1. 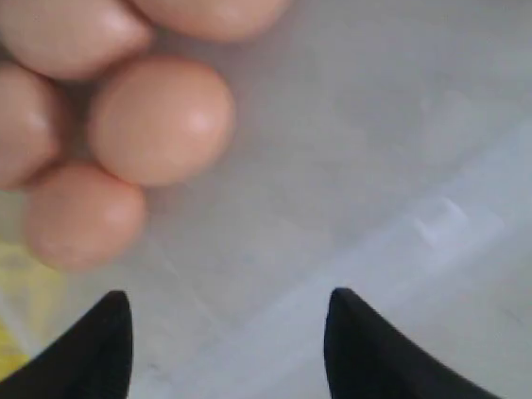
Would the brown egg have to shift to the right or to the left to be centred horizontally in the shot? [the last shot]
Right

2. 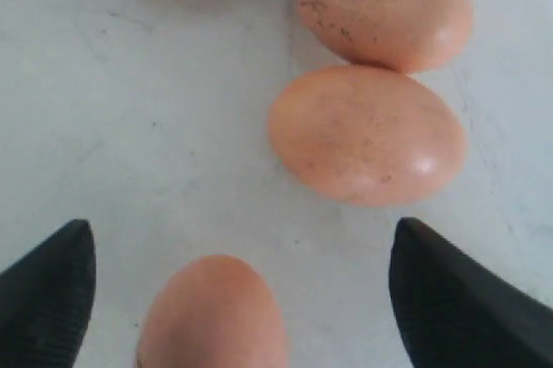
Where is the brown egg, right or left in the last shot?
Right

